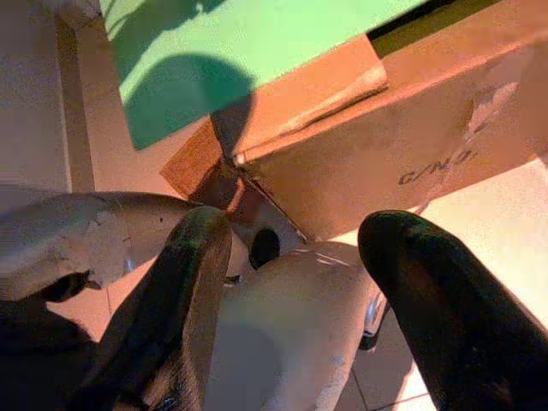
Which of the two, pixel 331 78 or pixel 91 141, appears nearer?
pixel 331 78

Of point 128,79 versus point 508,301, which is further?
point 128,79

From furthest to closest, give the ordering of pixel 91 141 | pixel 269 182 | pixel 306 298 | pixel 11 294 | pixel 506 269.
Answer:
1. pixel 91 141
2. pixel 506 269
3. pixel 269 182
4. pixel 11 294
5. pixel 306 298

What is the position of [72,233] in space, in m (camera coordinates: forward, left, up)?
(0.310, 0.184, -0.029)

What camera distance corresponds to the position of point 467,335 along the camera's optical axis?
6.1 centimetres

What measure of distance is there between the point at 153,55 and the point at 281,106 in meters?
0.146

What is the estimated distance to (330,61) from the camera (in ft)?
0.951

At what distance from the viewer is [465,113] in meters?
0.367

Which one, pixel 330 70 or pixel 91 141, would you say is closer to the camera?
pixel 330 70

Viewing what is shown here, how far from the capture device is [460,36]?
0.269 metres

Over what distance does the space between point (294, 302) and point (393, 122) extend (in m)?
0.237

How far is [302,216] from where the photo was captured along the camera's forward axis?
52.5cm

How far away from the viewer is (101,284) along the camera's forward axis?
356 millimetres

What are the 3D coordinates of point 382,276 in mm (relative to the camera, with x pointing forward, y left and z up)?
(95, -30, -21)

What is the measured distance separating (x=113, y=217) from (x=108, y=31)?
0.200 m

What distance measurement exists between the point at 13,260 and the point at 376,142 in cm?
35.2

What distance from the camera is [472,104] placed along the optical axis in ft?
1.157

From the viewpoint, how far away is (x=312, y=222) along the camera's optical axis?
57.4cm

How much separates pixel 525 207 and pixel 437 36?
1.772 feet

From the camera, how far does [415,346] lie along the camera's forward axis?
0.264 ft

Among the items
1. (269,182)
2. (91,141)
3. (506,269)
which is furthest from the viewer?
(91,141)

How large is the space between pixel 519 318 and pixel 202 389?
0.062 metres

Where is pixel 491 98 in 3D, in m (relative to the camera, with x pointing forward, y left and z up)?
(0.355, -0.225, 0.107)
